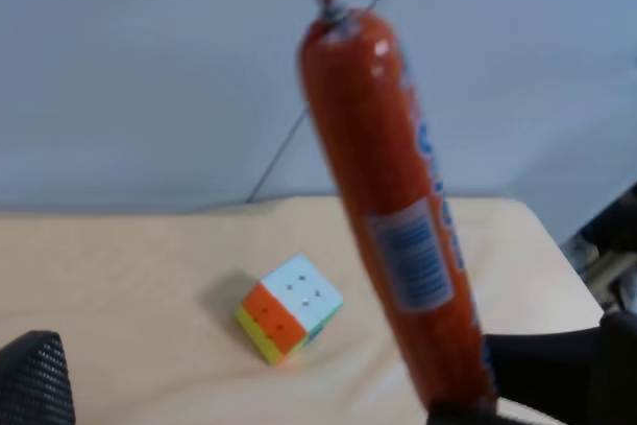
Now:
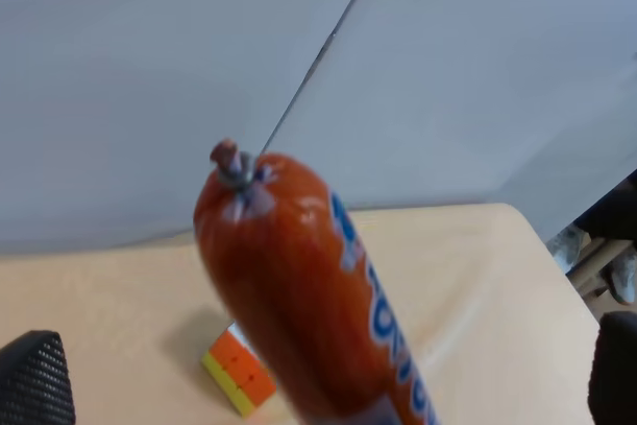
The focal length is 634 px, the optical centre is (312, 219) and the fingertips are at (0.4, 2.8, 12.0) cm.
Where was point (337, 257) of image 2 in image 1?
[398, 76]
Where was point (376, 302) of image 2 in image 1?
[420, 125]
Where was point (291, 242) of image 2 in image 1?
[369, 58]
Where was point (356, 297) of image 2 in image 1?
[408, 110]
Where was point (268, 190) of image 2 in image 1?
[355, 23]
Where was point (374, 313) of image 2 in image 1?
[419, 132]
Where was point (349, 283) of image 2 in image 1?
[404, 98]
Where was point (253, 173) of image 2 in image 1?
[345, 14]
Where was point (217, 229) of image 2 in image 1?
[318, 55]
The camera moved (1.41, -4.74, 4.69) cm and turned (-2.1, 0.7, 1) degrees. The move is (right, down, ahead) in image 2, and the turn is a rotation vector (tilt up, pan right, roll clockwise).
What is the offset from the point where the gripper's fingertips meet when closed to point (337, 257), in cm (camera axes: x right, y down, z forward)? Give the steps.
Match in image 1: (398, 76)
Lens distortion: small
Without the rotation = (398, 76) rotated by (2.1, -0.7, -1) degrees = (388, 50)
Parallax in y = 50 - 257 = -207 px
Pixels from centre = 50 - 219 = -169 px
Depth = (focal length × move down - pixels from centre × move ahead) / parallax = (634 × (-4.74) - (-169) × 4.69) / (-207) = (-3005.16 - (-792.61)) / (-207) = -2212.55 / (-207) = 10.7 cm
Right of the camera = (x - centre x) × depth / focal length = (337 - 312) × 10.7 / 634 = 0.4 cm
Down from the camera = (y - centre y) × depth / focal length = (257 - 219) × 10.7 / 634 = 0.6 cm
Offset = (right, down, depth) - fingertips = (0.4, 0.6, 10.7) - (0.4, 2.8, 12.0) = (0.0, -2.2, -1.3) cm
Between the fingers? no
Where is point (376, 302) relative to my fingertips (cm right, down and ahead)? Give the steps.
Match in image 1: (420, 125)
Lens distortion: small
Without the rotation = (420, 125) rotated by (2.1, -0.7, -1) degrees = (411, 100)
Parallax in y = 100 - 302 = -202 px
Pixels from centre = 100 - 219 = -119 px
Depth = (focal length × move down - pixels from centre × move ahead) / parallax = (634 × (-4.74) - (-119) × 4.69) / (-202) = (-3005.16 - (-558.11)) / (-202) = -2447.05 / (-202) = 12.1 cm
Right of the camera = (x - centre x) × depth / focal length = (376 - 312) × 12.1 / 634 = 1.2 cm
Down from the camera = (y - centre y) × depth / focal length = (302 - 219) × 12.1 / 634 = 1.6 cm
Offset = (right, down, depth) - fingertips = (1.2, 1.6, 12.1) - (0.4, 2.8, 12.0) = (0.8, -1.2, 0.1) cm
Between the fingers? maybe
